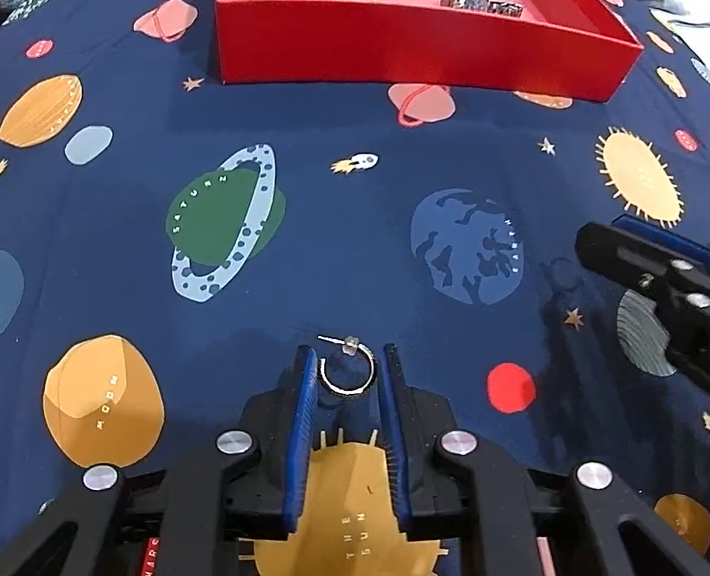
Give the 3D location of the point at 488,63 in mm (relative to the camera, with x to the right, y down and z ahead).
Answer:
(72, -117, 207)

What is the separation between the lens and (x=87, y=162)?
169mm

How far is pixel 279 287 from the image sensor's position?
0.161 meters

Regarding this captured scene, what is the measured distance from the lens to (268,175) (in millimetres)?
178

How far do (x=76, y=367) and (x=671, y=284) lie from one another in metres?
0.198

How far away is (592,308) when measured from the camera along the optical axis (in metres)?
0.178

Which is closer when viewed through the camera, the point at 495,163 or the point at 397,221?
the point at 397,221

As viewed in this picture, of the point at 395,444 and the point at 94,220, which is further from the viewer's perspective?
the point at 94,220

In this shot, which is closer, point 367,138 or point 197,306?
point 197,306

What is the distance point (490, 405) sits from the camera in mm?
154

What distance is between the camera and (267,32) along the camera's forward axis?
6.78 inches

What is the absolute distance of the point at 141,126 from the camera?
0.181 m

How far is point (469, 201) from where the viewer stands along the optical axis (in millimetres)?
189

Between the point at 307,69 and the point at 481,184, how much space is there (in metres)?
0.100

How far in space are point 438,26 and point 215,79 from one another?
4.50 inches

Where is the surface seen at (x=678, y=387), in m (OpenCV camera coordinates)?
(0.153, 0.051, 0.167)

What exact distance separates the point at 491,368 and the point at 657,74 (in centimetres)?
32.2

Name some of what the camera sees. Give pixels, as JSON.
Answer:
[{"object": "silver hoop earring", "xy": [347, 376]}]
